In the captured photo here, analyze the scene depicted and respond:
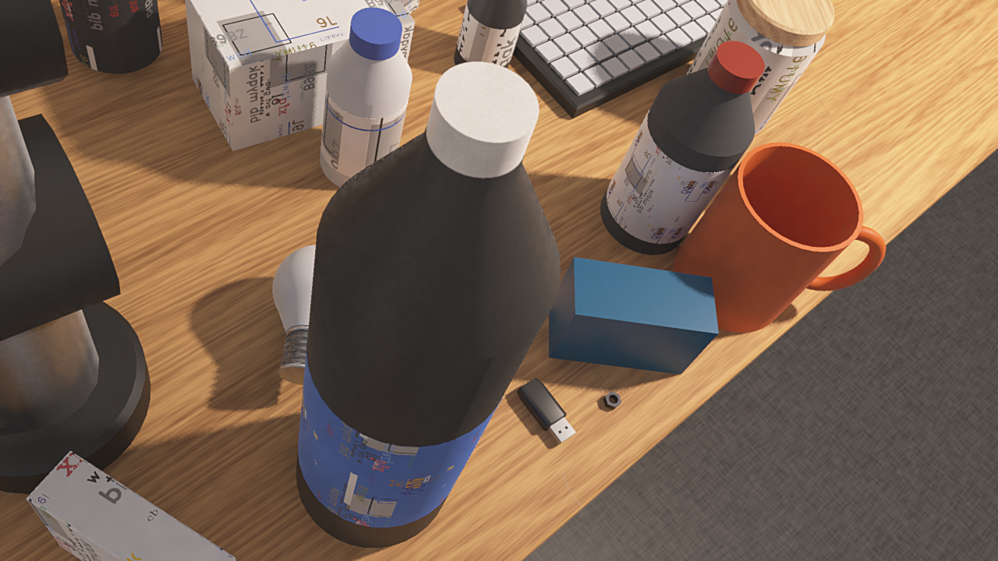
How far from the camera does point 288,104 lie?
1.938 ft

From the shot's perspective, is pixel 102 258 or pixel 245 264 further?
pixel 245 264

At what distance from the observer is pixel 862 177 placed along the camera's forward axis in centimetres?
72.5

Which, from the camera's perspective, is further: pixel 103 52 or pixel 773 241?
pixel 103 52

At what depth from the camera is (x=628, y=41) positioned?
722 millimetres

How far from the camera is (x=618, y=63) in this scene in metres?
0.706

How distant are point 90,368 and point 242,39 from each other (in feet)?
0.735

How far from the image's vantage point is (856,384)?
1.778 meters

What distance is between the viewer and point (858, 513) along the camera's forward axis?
1628mm

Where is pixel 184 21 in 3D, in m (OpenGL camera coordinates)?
(-0.231, 0.191, -0.651)

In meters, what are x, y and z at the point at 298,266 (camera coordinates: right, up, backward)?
(-0.115, 0.008, -0.508)

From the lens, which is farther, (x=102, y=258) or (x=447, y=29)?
(x=447, y=29)

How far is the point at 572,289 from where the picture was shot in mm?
537

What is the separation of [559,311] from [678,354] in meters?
0.081

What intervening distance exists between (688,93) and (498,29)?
16.9 cm

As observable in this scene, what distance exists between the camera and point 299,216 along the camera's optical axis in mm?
585

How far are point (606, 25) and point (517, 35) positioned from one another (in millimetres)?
104

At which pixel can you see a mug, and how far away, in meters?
(766, 258), 0.544 meters

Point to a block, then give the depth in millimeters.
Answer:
[631,316], 531 millimeters
